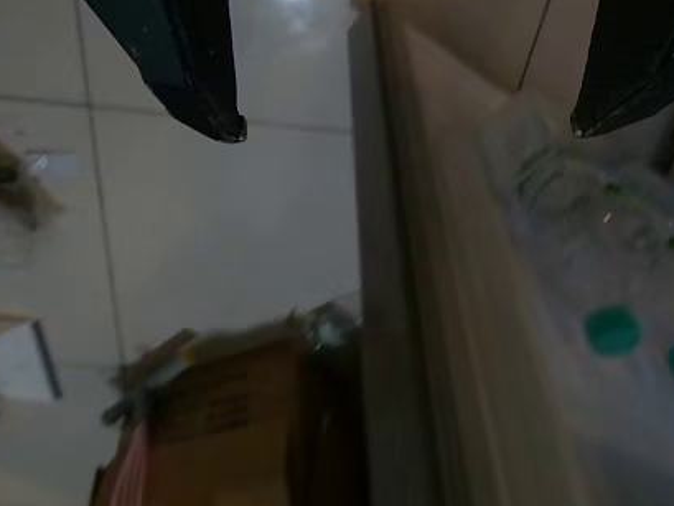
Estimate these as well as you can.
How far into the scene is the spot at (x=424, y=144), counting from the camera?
51.6 cm

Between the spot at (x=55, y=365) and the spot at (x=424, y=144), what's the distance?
105.8 cm

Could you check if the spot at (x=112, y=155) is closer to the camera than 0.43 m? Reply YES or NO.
NO

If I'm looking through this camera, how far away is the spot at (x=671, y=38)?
7.8 cm

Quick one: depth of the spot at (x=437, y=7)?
83.1 cm

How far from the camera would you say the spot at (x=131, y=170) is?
99.1 cm

